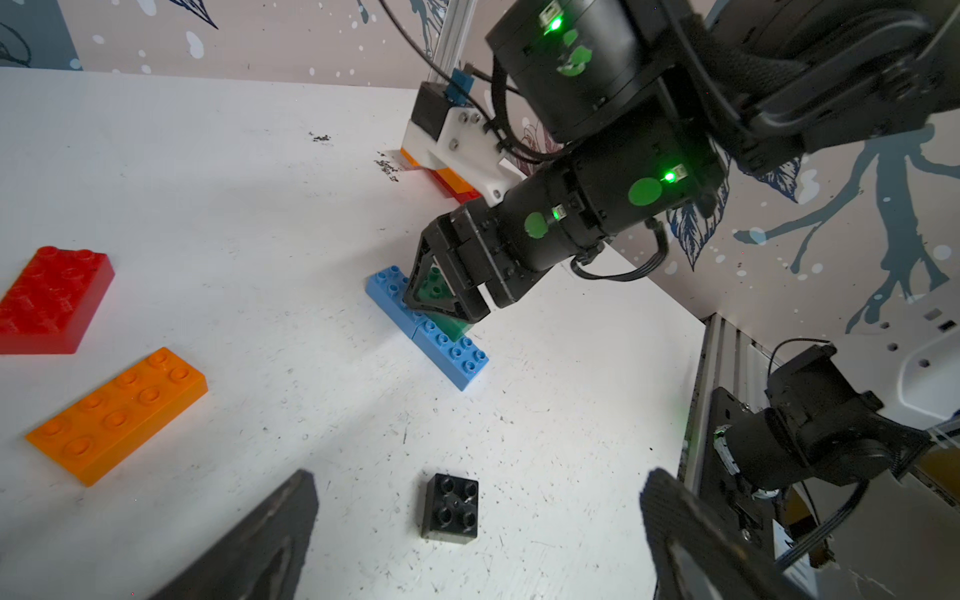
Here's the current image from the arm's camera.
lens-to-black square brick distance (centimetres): 21.2
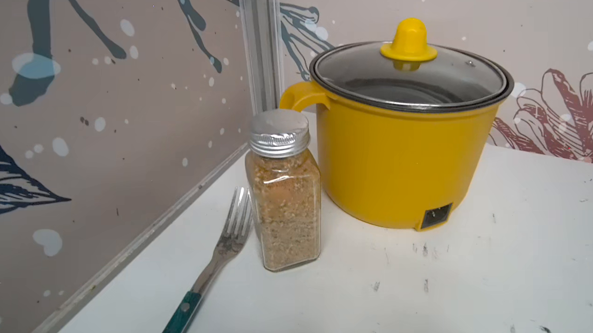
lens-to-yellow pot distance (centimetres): 24.3
